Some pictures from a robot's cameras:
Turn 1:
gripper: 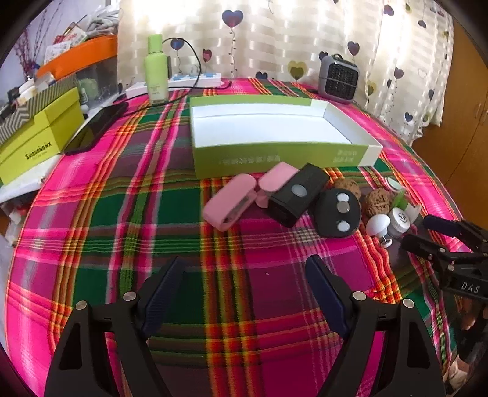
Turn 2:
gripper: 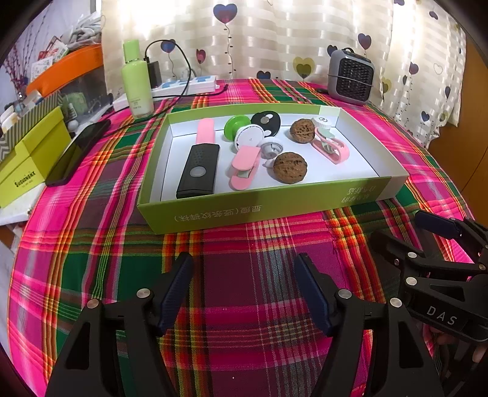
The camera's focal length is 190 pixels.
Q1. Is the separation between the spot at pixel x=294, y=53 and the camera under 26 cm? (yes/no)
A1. no

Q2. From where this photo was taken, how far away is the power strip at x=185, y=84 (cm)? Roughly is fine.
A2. Approximately 33 cm.

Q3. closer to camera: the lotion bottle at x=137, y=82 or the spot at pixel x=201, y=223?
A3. The spot at pixel x=201, y=223 is closer to the camera.

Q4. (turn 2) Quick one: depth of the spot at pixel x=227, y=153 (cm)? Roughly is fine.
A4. About 19 cm from the camera.

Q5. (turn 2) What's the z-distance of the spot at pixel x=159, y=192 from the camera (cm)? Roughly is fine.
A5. Somewhere near 15 cm.

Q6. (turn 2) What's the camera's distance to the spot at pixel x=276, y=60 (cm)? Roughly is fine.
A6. That's 42 cm.

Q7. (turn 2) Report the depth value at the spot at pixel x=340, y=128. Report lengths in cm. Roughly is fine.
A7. Somewhere near 23 cm.

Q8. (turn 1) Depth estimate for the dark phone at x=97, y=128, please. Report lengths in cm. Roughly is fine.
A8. Approximately 23 cm.

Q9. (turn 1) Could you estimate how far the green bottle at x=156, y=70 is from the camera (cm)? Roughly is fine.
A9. It's roughly 26 cm from the lens.

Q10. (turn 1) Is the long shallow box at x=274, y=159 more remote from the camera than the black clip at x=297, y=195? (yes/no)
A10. yes

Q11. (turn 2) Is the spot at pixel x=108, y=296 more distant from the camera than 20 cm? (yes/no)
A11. no

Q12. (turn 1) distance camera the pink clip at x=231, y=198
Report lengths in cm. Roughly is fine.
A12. Somewhere near 13 cm.

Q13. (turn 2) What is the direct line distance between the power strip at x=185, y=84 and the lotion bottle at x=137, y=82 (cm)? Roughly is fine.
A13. approx 13 cm

